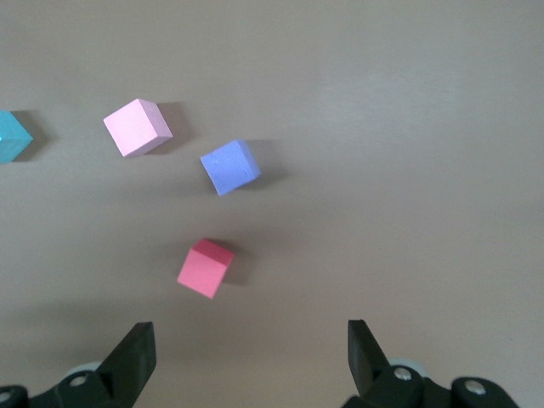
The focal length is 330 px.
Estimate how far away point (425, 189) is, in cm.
49.8
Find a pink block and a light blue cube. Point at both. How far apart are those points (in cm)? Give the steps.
Pink block: at (138, 127), depth ≈ 46.7 cm
Light blue cube: at (231, 166), depth ≈ 45.8 cm
Gap in the image plane ≈ 14.5 cm
Depth gap = 46.7 - 45.8 = 0.9 cm
Distance = √(gap in the image plane² + depth gap²) = √(14.5² + 0.9²) = 14.5 cm
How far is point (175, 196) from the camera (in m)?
0.542
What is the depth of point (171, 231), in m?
0.553
